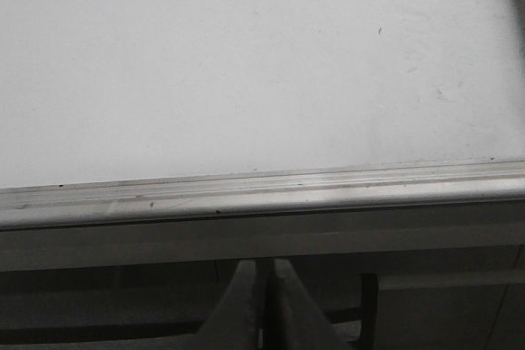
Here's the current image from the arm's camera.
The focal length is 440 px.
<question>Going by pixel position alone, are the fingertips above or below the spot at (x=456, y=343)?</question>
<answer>above</answer>
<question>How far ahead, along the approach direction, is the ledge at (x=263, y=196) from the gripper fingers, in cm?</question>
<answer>11 centimetres</answer>
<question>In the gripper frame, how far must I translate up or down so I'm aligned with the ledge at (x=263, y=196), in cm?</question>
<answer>2 centimetres down</answer>
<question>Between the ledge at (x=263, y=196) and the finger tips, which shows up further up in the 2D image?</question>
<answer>the ledge at (x=263, y=196)</answer>
